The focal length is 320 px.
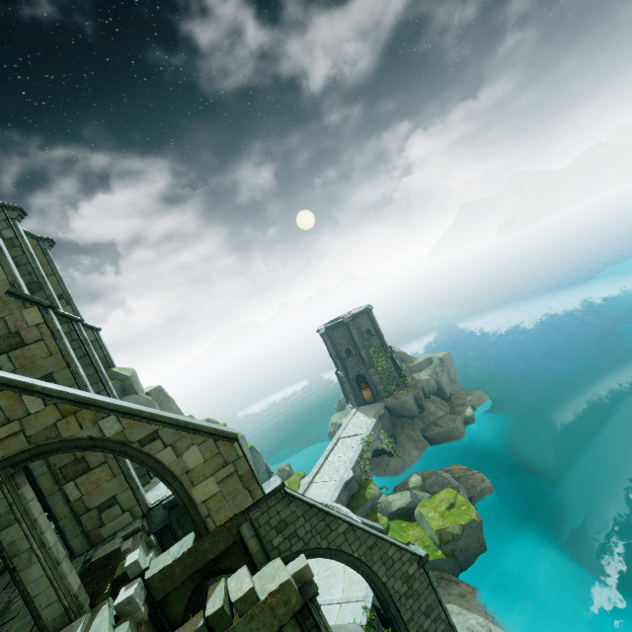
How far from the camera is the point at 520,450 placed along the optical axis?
1320 inches

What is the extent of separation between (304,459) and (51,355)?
38.2 m

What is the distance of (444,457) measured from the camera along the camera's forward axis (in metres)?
30.8

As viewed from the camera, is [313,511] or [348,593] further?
[348,593]

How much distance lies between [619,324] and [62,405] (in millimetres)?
64759

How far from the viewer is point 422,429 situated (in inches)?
1277

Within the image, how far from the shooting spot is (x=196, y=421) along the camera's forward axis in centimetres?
1049

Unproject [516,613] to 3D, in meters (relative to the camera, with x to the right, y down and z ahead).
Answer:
(10.10, 14.96, 15.88)

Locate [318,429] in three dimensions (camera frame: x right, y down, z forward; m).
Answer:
(0.47, 21.50, 60.09)

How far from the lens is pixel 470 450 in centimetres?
3122

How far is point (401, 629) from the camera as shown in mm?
12000

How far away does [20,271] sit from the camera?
617 inches

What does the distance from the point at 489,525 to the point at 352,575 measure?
38.5 ft

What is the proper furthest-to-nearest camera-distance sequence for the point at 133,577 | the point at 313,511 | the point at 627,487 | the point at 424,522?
the point at 627,487, the point at 424,522, the point at 313,511, the point at 133,577

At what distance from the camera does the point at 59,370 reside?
12344mm

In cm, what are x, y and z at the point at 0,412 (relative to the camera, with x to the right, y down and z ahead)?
(-835, 255, 836)

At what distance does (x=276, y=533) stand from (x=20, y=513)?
7.14 meters

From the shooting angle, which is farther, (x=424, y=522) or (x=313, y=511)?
(x=424, y=522)

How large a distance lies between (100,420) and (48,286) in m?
11.1

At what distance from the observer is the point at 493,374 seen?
5753cm

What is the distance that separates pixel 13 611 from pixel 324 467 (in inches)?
784

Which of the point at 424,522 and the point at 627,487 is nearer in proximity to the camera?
the point at 424,522

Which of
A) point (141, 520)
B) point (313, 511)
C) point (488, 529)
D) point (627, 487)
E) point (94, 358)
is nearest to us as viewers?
point (313, 511)
